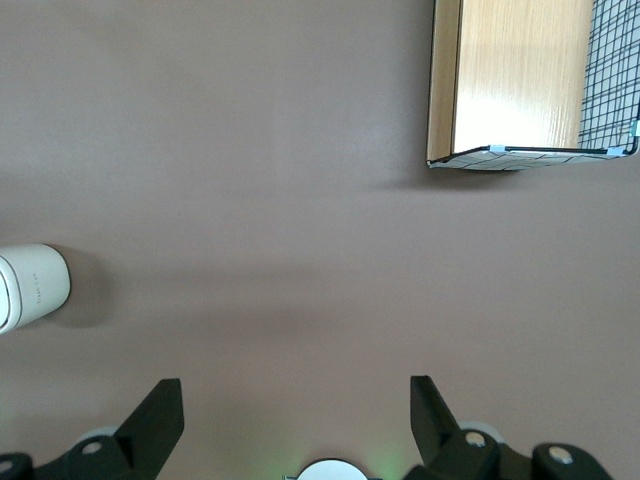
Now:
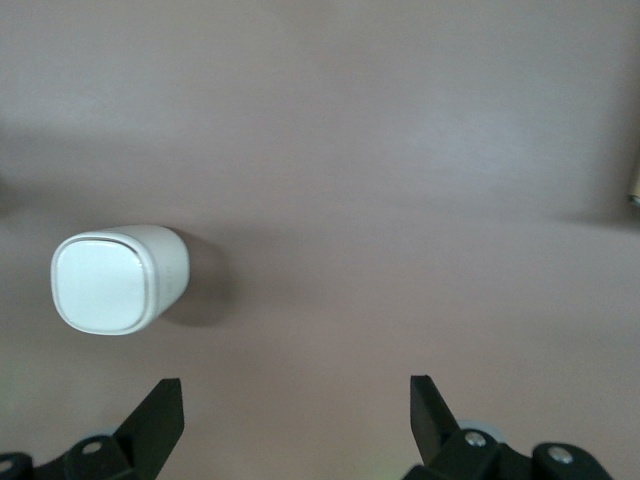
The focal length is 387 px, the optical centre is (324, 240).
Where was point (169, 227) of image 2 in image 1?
[47, 243]
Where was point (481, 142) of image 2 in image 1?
[293, 133]
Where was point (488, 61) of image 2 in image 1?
[285, 65]
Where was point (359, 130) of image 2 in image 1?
[190, 138]
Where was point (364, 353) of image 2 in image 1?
[232, 331]
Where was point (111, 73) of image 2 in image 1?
out of view
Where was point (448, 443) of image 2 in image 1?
on the gripper
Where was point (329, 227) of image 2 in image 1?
[181, 224]
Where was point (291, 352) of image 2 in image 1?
[169, 339]
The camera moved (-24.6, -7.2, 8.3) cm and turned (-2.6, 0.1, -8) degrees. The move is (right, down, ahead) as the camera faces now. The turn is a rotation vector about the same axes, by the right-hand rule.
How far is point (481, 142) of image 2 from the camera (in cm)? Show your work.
Match in image 1: (293, 133)
Lens distortion: small
Without the rotation = (293, 133) rotated by (2.6, -0.1, 8) degrees = (309, 110)
Parallax in x = 309 − 481 = -172 px
Pixels from centre = 309 − 324 = -15 px
Depth = (focal length × move right − pixels from centre × move ahead) / parallax = (387 × (-24.6) − (-15) × 8.3) / (-172) = (-9520.2 − (-124.5)) / (-172) = -9395.7 / (-172) = 54.6 cm
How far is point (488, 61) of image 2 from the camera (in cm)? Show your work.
Match in image 1: (285, 65)
Lens distortion: small
Without the rotation = (285, 65) rotated by (2.6, -0.1, 8) degrees = (310, 40)
Parallax in x = 310 − 488 = -178 px
Pixels from centre = 310 − 324 = -14 px
Depth = (focal length × move right − pixels from centre × move ahead) / parallax = (387 × (-24.6) − (-14) × 8.3) / (-178) = (-9520.2 − (-116.2)) / (-178) = -9404 / (-178) = 52.8 cm
